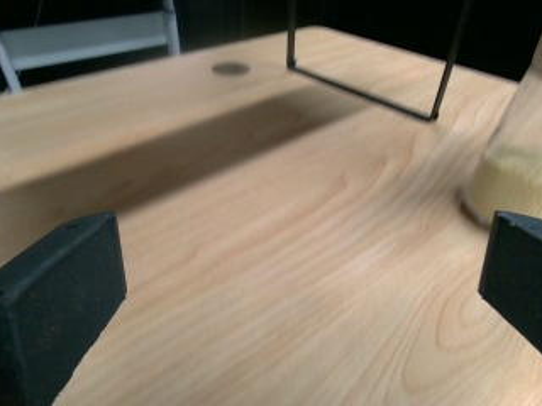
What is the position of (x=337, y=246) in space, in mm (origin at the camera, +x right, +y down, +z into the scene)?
(39, 25, 218)

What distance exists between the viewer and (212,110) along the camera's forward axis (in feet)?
1.14

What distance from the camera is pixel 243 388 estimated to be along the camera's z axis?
14.9 cm

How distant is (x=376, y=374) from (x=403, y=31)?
1.29 meters

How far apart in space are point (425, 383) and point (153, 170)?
21.1 cm

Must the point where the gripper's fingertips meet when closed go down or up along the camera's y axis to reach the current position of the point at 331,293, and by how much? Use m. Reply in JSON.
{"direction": "down", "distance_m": 0.040}

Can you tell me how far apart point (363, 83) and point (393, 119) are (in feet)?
0.31

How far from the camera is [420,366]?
16.4 centimetres

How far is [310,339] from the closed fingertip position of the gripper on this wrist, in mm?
80

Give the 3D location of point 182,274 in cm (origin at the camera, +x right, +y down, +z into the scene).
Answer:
(-4.7, 3.8, 19.1)

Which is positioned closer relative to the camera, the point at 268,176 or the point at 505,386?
the point at 505,386

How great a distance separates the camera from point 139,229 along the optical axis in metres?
0.22

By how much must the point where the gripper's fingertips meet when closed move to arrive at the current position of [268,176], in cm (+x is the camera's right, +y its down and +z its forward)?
(-1.0, -2.6, 15.7)

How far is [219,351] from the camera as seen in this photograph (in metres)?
0.16

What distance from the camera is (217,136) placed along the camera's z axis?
0.31m

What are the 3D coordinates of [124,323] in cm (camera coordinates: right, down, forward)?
(-6.7, 5.6, 16.6)

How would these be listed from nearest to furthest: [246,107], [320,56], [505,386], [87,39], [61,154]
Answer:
[505,386] → [61,154] → [246,107] → [320,56] → [87,39]

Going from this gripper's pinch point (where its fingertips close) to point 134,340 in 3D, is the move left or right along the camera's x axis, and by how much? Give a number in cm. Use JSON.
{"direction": "left", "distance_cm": 6.8}

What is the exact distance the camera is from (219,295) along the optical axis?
183 millimetres

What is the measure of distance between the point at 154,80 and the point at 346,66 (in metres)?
0.24

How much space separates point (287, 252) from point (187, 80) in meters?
0.27

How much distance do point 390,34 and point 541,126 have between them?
3.938ft

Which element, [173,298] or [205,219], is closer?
[173,298]

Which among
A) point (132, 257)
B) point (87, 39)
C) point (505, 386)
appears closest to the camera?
point (505, 386)

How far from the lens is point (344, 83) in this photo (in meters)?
0.43

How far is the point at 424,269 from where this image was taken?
0.21 m

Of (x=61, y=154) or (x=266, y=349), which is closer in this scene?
(x=266, y=349)
